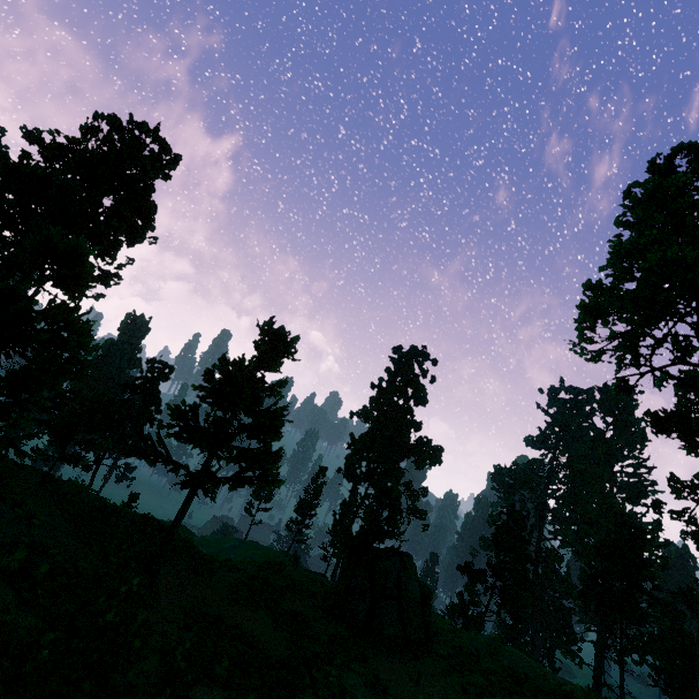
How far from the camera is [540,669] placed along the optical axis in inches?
632

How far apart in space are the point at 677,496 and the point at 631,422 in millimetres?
62578

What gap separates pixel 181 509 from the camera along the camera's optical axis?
1524cm

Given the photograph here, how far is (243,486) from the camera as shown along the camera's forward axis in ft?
49.2

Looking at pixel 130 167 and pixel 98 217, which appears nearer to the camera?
pixel 98 217

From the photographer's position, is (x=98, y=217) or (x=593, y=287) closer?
(x=593, y=287)

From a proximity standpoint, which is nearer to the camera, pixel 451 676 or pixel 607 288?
pixel 451 676

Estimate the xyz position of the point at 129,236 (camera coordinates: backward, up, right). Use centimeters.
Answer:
(-2587, 795, -1553)

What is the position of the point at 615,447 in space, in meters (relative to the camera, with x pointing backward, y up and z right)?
(-73.02, -19.34, 52.49)

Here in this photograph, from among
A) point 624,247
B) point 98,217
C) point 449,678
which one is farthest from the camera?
point 98,217

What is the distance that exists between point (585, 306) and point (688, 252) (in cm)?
453

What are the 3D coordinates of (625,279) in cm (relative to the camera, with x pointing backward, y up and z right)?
(-1813, 348, 1367)

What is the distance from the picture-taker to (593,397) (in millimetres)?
77281

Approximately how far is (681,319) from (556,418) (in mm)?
66099

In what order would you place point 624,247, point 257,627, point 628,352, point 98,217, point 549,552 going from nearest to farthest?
point 257,627 < point 624,247 < point 628,352 < point 98,217 < point 549,552

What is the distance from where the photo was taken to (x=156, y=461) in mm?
15258

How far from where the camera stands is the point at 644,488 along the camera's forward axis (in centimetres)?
7348

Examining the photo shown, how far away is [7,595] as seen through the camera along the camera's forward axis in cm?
833

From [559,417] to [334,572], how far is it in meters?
55.0

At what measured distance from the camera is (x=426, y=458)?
57.6 meters

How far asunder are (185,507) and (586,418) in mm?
86851

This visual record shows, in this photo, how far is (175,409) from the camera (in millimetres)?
14097

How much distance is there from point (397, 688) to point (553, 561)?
77500mm
